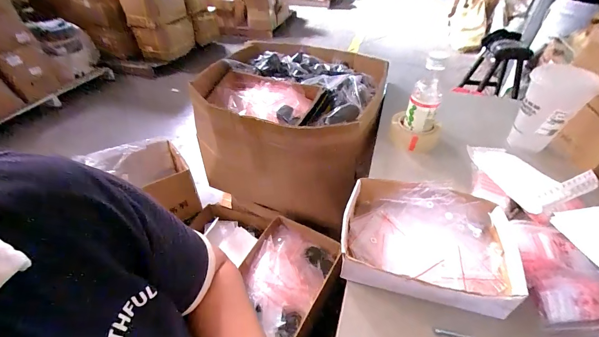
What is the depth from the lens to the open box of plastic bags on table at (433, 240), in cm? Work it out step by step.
Edge pixels: (342, 221), (523, 267)
Physical size across the view: about 28.7 cm
Apparent size = sqrt((523 - 342)^2 + (267 - 221)^2) = 187 px
Focal length: about 280 px
Distance = focal length * physical size / apparent size = 280 * 28.7 / 187 = 43.0 cm
